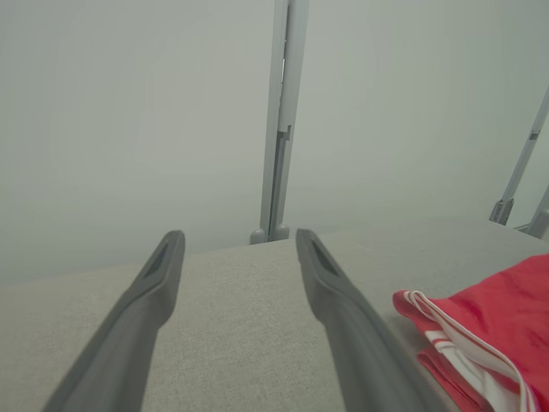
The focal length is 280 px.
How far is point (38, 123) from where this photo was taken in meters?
0.447

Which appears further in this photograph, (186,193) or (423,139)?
(423,139)

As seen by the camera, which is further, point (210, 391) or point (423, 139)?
point (423, 139)

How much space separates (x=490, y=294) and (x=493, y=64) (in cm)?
87.9

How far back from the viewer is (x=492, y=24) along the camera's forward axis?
0.800m

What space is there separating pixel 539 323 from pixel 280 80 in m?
0.575

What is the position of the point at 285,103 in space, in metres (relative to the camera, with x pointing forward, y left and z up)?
(0.651, -0.024, 0.233)

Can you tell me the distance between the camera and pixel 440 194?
987mm

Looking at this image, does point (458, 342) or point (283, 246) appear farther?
point (283, 246)

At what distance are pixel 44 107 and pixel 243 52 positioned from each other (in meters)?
0.382

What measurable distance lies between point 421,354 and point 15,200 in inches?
26.28

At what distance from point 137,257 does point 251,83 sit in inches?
18.18

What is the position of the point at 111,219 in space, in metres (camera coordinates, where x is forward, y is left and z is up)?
(0.560, 0.346, -0.028)

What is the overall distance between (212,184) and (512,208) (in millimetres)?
1209

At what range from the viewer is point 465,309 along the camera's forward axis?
0.860 ft

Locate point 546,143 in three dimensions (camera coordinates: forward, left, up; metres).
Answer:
(1.085, -0.995, 0.229)

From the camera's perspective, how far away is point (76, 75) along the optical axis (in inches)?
17.73

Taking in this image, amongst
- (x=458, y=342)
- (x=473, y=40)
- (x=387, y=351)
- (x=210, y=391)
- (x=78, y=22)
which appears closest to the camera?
(x=387, y=351)

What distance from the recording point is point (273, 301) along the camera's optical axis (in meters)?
0.299

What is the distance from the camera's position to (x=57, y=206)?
50.4 cm

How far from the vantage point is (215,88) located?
1.854ft

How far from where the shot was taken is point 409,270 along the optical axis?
1.249ft

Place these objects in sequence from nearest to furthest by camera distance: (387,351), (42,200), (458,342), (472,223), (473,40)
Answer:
(387,351) → (458,342) → (42,200) → (472,223) → (473,40)
